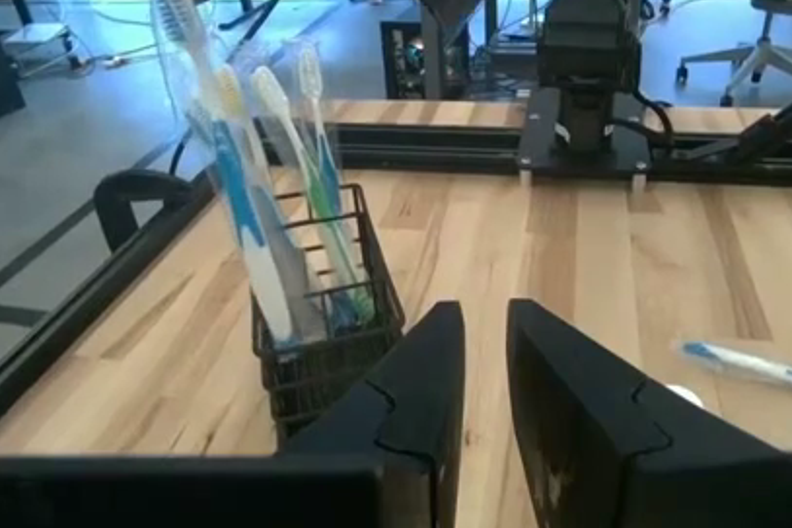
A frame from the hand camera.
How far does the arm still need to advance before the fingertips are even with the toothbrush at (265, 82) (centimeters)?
28.0 centimeters
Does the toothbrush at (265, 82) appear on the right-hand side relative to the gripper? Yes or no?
No
